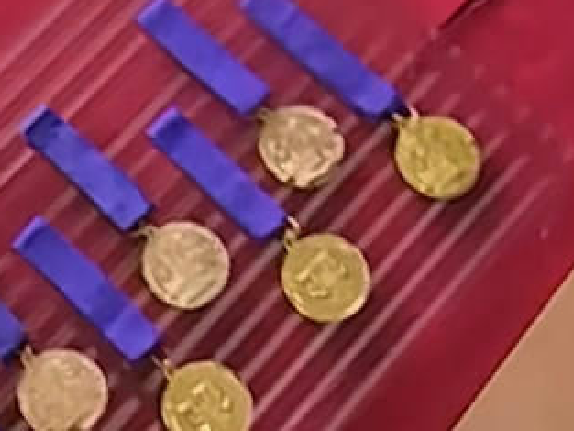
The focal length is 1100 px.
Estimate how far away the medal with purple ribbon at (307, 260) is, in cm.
64.9
